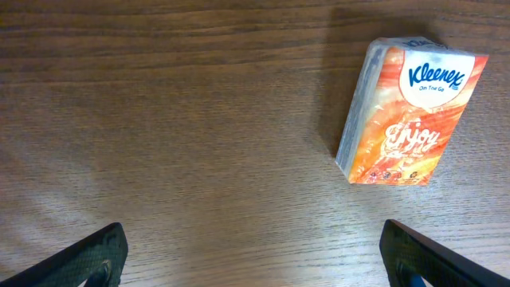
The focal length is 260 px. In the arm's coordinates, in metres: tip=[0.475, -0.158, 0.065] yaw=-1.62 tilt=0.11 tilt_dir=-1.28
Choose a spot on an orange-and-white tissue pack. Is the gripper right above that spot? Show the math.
Orange-and-white tissue pack: pixel (420, 75)
Spot straight below the gripper: (242, 152)
Error right in the picture ~ 0.081 m
Error up in the picture ~ 0.050 m
Picture right, in the arm's axes = (cos(yaw), sin(yaw)) = (cos(-1.62), sin(-1.62)) = (-0.049, -0.999)
Picture up, in the arm's axes = (-sin(yaw), cos(yaw)) = (0.999, -0.049)
Move = error right * picture right + error up * picture up = 0.081 * (-0.049, -0.999) + 0.050 * (0.999, -0.049) = (0.046, -0.083) m
New position = tip + move = (0.475, -0.158) + (0.046, -0.083) = (0.521, -0.241) m
Distance to move = sqrt(0.046**2 + (-0.083)**2) = 0.095 m
Lined up (within 0.02 m)? 0.095 >= 0.02, so no
